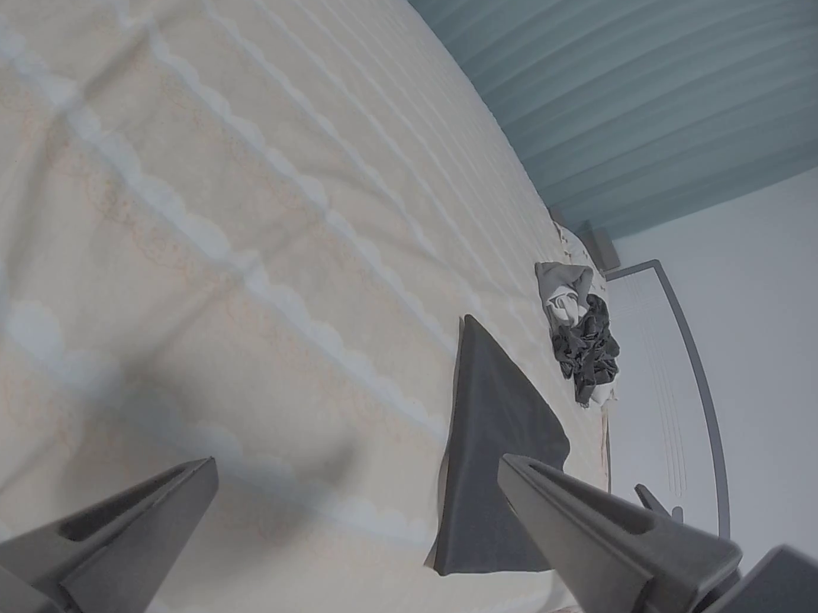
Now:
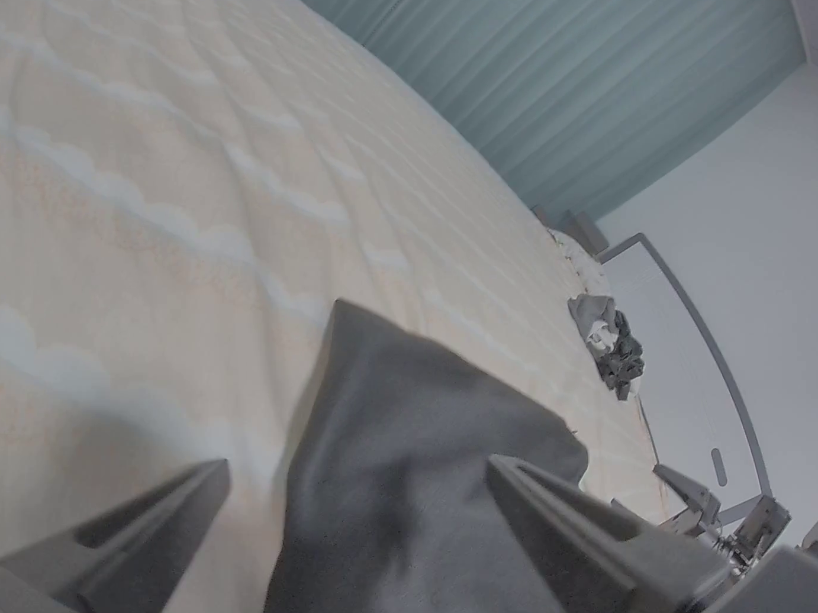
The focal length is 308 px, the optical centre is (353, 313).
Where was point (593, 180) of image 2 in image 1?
[619, 193]
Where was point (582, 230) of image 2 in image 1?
[597, 245]
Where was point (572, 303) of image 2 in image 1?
[541, 265]
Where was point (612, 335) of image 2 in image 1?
[580, 308]
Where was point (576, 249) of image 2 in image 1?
[579, 250]
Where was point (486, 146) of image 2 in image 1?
[512, 125]
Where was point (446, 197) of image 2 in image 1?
[366, 48]
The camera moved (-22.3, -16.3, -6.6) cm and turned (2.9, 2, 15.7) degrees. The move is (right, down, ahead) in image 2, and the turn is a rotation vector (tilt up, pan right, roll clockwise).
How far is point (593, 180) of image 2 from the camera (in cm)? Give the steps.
In image 1: (619, 193)
Lens distortion: too large to triangulate
Estimated depth ≈ 141.7 cm
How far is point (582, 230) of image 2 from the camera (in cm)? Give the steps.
In image 1: (597, 245)
Lens distortion: too large to triangulate
Estimated depth ≈ 159.0 cm
